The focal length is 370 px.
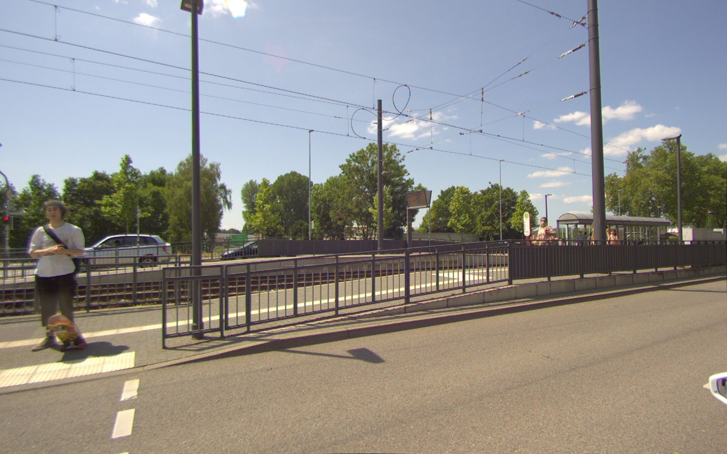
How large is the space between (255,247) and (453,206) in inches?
1449

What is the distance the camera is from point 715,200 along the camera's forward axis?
235 feet

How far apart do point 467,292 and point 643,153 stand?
7847 cm

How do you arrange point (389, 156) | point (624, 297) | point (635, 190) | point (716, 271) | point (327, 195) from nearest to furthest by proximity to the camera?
point (624, 297) < point (716, 271) < point (389, 156) < point (327, 195) < point (635, 190)

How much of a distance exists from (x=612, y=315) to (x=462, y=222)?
43.0 m

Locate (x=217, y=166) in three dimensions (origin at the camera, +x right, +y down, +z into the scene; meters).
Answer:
(-23.88, -9.78, 59.85)

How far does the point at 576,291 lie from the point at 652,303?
4.61ft

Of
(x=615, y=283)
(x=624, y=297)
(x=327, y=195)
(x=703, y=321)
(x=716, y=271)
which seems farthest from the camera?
(x=327, y=195)

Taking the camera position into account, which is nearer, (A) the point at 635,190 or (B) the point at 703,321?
(B) the point at 703,321

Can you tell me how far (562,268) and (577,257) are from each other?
2.43 feet

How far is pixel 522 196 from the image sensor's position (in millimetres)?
56112

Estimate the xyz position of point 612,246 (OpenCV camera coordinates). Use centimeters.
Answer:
(701, 46, 1062)

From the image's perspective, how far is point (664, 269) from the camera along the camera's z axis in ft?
39.7

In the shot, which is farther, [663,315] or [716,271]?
[716,271]

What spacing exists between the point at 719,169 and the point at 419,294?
9688 centimetres

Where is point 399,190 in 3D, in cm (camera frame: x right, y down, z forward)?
(545, -620, 6054)

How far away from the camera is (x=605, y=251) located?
10.4 meters

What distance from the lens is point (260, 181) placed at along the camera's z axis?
36894mm

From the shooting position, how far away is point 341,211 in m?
55.8

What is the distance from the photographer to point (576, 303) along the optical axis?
7808mm

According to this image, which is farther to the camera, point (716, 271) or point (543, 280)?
point (716, 271)

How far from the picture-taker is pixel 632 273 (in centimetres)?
1092

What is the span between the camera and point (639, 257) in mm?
11568
